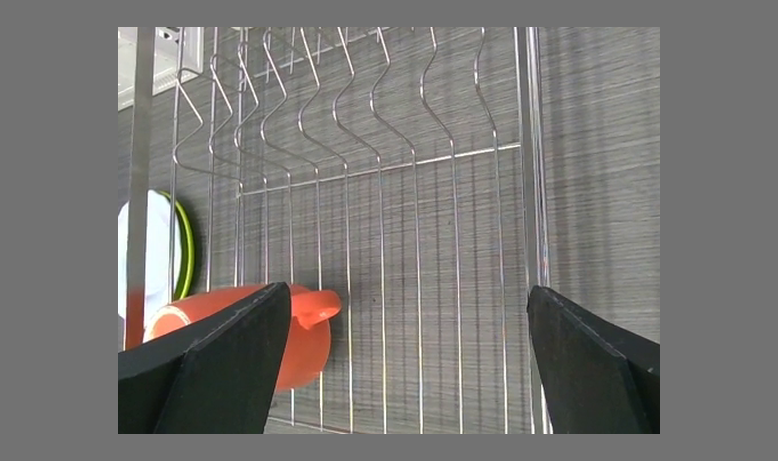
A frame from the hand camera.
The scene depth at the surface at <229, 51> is 48.8 centimetres.
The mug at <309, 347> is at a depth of 32.2 centimetres.
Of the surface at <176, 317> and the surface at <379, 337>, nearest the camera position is the surface at <176, 317>.
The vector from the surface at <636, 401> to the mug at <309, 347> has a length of 27.2 centimetres.
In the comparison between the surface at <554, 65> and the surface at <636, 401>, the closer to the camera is the surface at <636, 401>.
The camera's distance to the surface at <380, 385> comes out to 34.4 centimetres.
